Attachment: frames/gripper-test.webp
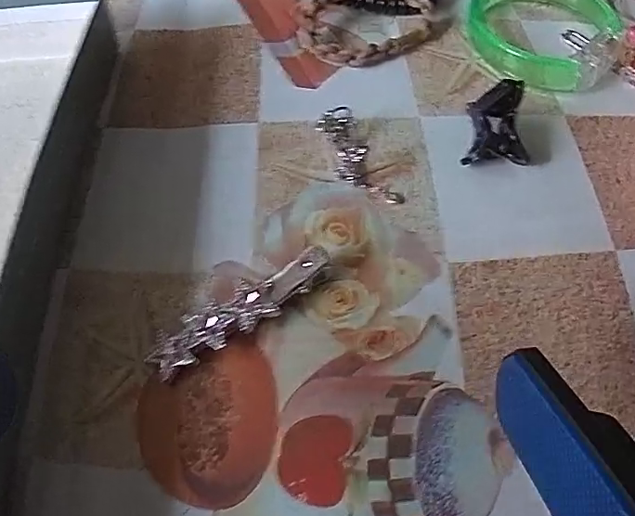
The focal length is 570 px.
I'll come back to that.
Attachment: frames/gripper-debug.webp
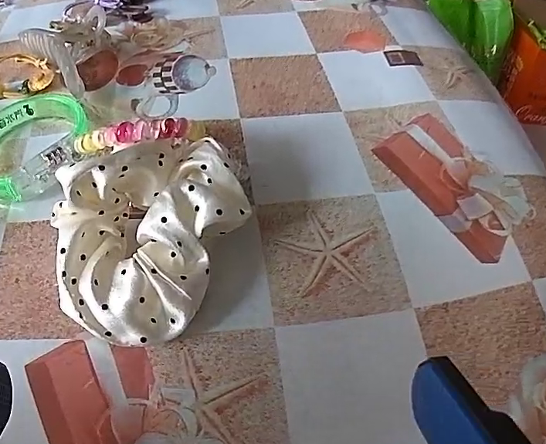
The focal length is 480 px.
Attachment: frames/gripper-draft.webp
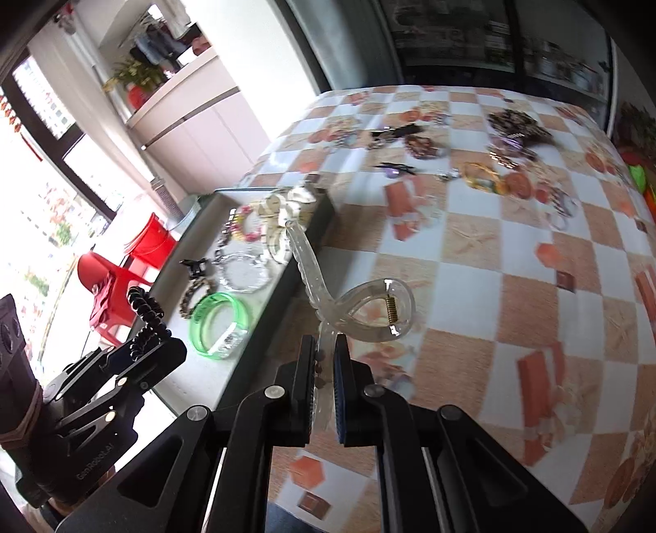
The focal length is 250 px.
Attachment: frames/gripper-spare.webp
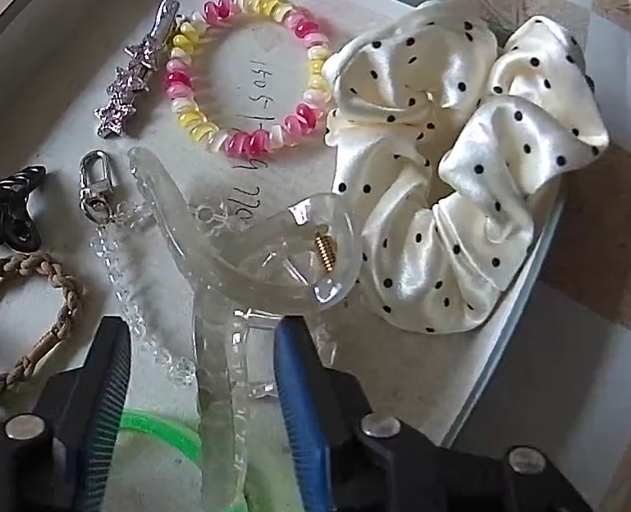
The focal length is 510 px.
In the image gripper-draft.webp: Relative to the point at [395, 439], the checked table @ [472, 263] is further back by 155 millimetres.
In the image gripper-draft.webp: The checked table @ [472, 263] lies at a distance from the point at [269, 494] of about 285 millimetres.
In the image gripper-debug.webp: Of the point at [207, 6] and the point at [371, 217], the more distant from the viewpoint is the point at [207, 6].
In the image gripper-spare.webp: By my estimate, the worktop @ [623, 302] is 154 millimetres from the camera.
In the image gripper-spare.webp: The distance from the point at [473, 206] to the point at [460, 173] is 11 millimetres.
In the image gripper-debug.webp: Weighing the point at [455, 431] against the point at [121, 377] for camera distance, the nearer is the point at [455, 431].
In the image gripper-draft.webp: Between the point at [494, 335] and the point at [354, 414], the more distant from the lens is the point at [494, 335].
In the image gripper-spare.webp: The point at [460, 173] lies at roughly 124 millimetres from the camera.
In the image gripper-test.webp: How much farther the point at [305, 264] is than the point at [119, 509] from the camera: 32 millimetres.
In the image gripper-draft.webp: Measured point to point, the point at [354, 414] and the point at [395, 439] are 18 millimetres apart.
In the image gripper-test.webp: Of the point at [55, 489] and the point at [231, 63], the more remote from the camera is the point at [231, 63].
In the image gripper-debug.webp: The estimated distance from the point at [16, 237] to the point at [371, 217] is 178 millimetres.
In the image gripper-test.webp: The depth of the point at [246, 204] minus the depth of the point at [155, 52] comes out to -45 millimetres.
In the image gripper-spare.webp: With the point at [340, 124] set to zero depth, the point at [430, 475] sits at -73 millimetres.
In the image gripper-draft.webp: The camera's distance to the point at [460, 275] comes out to 208 millimetres.
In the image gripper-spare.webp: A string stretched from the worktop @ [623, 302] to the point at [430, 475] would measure 124 millimetres.
